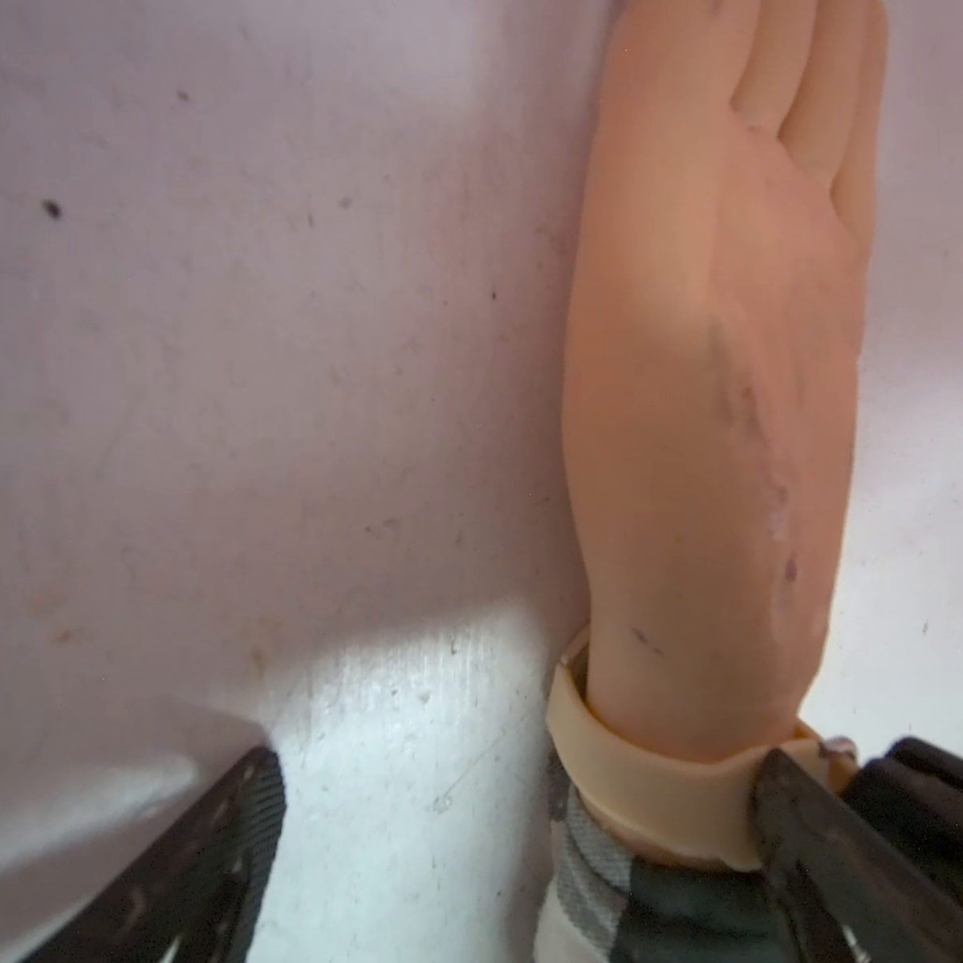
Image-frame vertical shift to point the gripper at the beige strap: down
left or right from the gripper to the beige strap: right
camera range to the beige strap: 100mm
